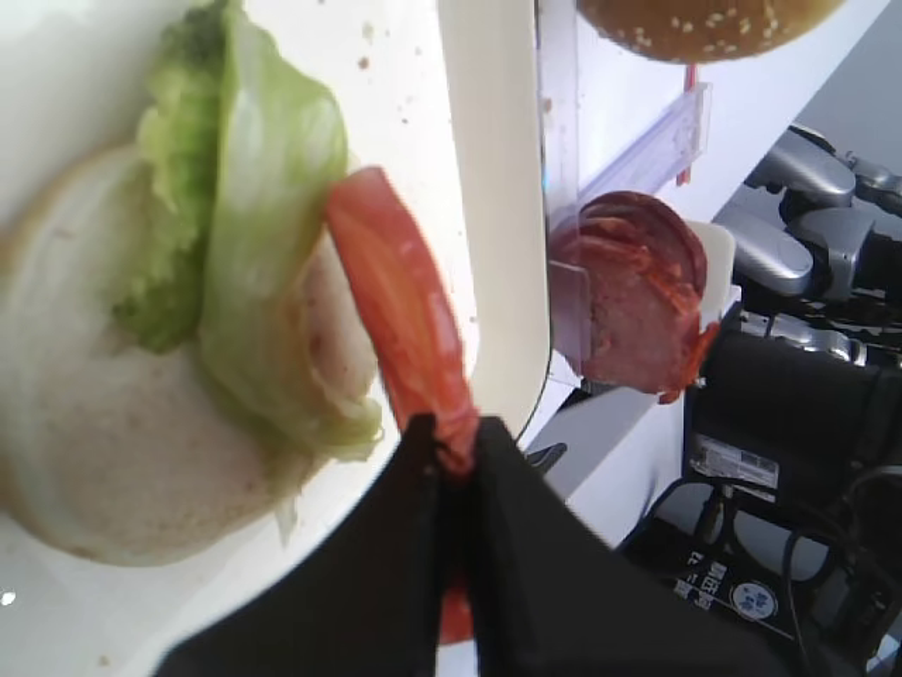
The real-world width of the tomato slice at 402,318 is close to 0.015 meters.
